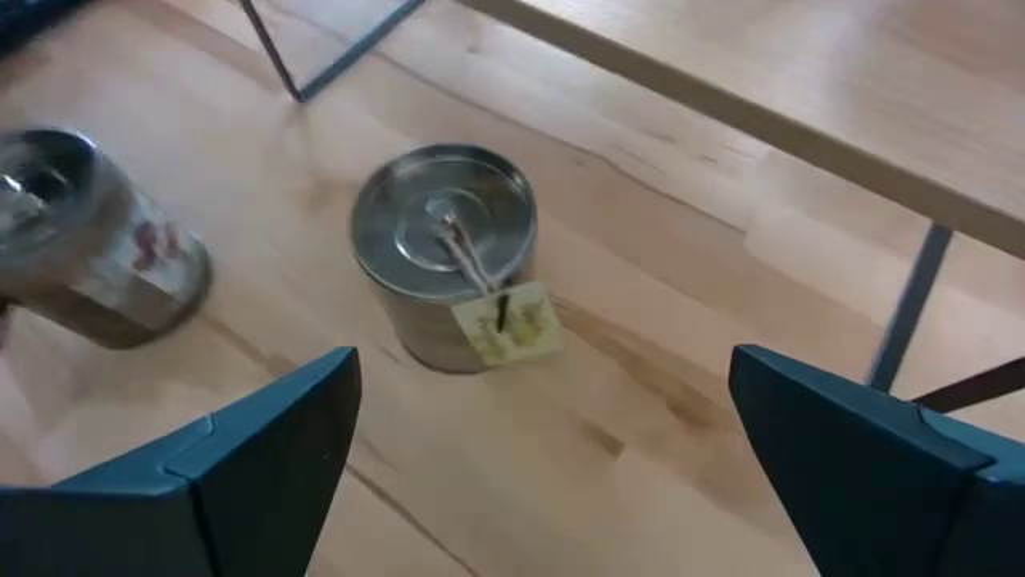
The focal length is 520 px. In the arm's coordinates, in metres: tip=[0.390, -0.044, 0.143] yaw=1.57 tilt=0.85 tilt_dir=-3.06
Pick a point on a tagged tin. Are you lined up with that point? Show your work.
Tagged tin: at (444, 255)
Where the gripper would land if lowered straight down: (561, 476)
Offset right in the picture: about -0.042 m
Offset up in the picture: about 0.070 m
Picture right, in the arm's axes = (cos(yaw), sin(yaw)) = (cos(1.57), sin(1.57)) = (0.001, 1.000)
Picture up, in the arm's axes = (-sin(yaw), cos(yaw)) = (-1.000, 0.001)
Move = offset right * picture right + offset up * picture up = -0.042 * (0.001, 1.000) + 0.070 * (-1.000, 0.001) = (-0.070, -0.042) m
New position = tip + move = (0.390, -0.044) + (-0.070, -0.042) = (0.320, -0.086) m
Length of the move = sqrt((-0.070)^2 + (-0.042)^2) = 0.082 m
Lined up (within 0.02 m)? 0.082 >= 0.02, so no
